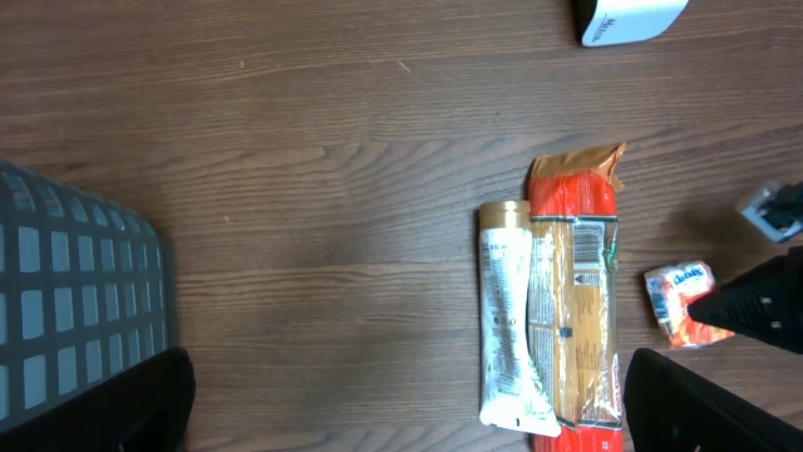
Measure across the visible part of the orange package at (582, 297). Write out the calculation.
Real size ≈ 7.1 cm
Edge pixels: (529, 297), (612, 298)
Size in pixels = √((612 - 529)² + (298 - 297)²) = 83 px
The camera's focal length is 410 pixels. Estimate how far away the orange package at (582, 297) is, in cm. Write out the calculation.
Distance from the camera = focal length · real size / size in pixels = 410 · 7.1 / 83 = 35.1 cm
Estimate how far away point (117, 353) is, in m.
0.30
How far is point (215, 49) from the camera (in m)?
0.44
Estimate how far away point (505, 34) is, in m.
0.43
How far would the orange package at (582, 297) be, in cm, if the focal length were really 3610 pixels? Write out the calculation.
Distance from the camera = focal length · real size / size in pixels = 3610 · 7.1 / 83 = 308.8 cm
